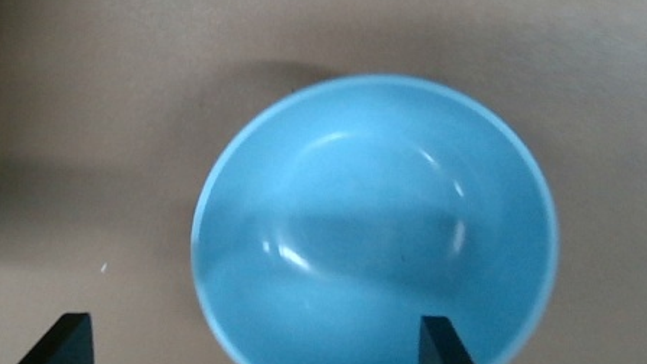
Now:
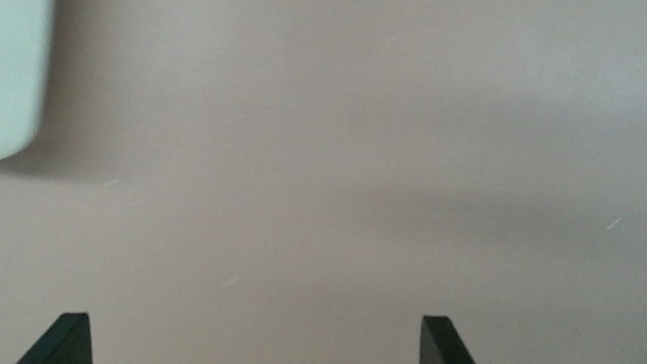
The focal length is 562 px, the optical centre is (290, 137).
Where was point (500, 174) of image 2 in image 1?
out of view
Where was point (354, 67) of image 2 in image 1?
[582, 54]
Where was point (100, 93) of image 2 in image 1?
[74, 101]
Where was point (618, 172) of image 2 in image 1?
out of view
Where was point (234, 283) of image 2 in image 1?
out of view
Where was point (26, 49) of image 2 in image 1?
out of view
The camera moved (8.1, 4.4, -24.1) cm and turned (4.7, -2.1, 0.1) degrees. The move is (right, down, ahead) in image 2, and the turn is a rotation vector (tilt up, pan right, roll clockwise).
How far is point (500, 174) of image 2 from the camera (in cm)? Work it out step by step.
In image 1: out of view, so can't triangulate
Estimated depth ≈ 48.8 cm
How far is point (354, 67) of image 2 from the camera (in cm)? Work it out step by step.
In image 1: (582, 54)
Lens distortion: small
Without the rotation = (582, 54) rotated by (-4.7, 2.1, -0.1) degrees = (606, 99)
Disparity in x = 606 − 354 = 252 px
Pixels from centre = 606 − 290 = 316 px
Depth = (focal length × move right − pixels from centre × move ahead) / disparity = (562 × 8.1 − 316 × (-24.1)) / 252 = (4552.2 − (-7615.6)) / 252 = 12167.8 / 252 = 48.3 cm
